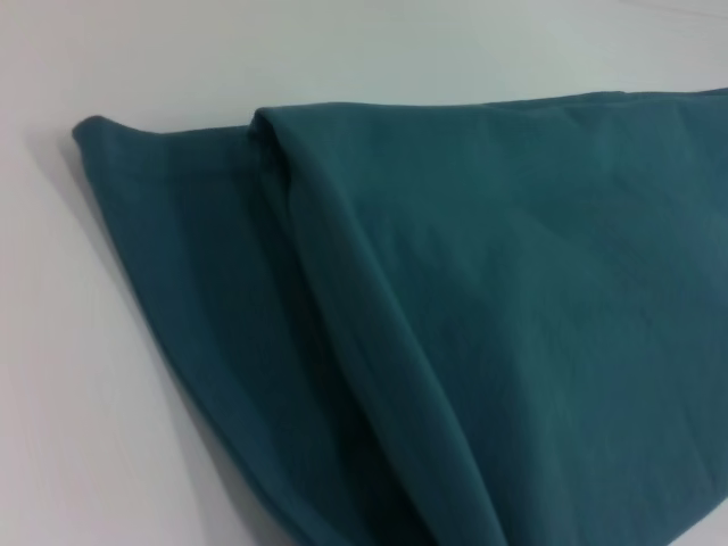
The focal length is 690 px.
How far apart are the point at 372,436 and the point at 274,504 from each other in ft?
0.136

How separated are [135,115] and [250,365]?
0.114 metres

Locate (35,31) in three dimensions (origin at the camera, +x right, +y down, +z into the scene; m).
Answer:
(-0.126, -0.097, 0.274)

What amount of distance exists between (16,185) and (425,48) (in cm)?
25.4

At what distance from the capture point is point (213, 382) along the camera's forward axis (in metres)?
0.221

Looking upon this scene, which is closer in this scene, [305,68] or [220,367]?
[220,367]

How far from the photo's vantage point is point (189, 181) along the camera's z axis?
26.2cm

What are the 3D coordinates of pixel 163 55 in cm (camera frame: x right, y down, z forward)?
(-8.3, -9.6, 29.9)

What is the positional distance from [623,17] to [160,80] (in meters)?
0.445

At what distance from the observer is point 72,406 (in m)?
0.201

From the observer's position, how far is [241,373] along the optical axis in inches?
8.91

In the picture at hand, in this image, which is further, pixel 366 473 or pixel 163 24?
pixel 163 24

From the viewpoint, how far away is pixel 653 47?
57.8 centimetres

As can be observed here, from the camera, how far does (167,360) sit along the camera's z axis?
8.76 inches

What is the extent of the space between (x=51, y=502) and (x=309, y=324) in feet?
0.327

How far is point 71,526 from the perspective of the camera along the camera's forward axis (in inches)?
7.24

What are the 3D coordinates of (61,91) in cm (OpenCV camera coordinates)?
(-11.1, -7.0, 26.3)

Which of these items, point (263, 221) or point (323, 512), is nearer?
point (323, 512)

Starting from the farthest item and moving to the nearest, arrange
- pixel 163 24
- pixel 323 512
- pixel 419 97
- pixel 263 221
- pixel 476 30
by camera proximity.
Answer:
pixel 476 30 → pixel 419 97 → pixel 163 24 → pixel 263 221 → pixel 323 512

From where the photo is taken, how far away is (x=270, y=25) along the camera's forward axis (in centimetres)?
34.8

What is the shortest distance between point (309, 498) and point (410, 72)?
9.96 inches

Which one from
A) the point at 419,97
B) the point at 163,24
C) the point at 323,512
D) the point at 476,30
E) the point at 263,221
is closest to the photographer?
the point at 323,512

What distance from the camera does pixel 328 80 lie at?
34.5 centimetres
